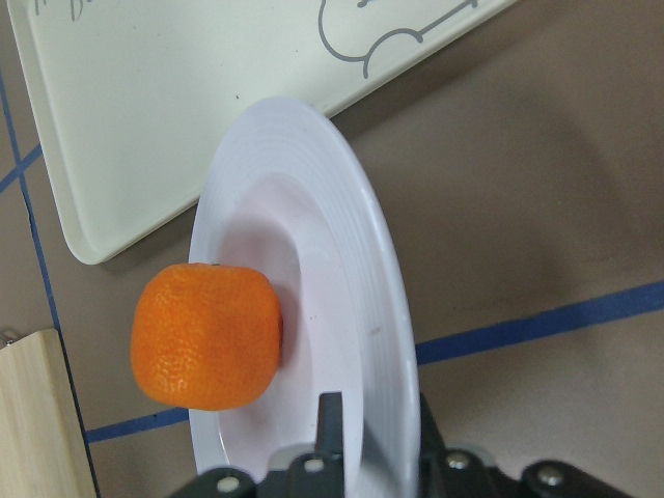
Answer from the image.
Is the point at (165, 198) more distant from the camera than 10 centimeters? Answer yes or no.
Yes
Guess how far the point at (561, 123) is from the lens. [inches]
~7.4 inches
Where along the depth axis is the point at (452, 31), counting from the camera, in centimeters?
~20.5 centimeters
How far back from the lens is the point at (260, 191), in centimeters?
~20.1 centimeters
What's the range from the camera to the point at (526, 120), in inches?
~7.7 inches
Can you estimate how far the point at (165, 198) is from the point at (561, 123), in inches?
~9.3 inches
